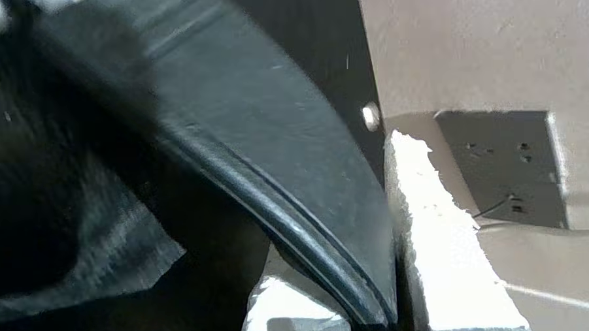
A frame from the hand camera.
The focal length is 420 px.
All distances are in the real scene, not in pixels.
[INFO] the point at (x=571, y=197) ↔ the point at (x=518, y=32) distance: 198 mm.
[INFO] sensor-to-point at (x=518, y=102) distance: 312 mm.
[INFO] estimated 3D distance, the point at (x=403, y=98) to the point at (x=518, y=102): 93 mm.
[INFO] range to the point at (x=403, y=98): 363 mm.
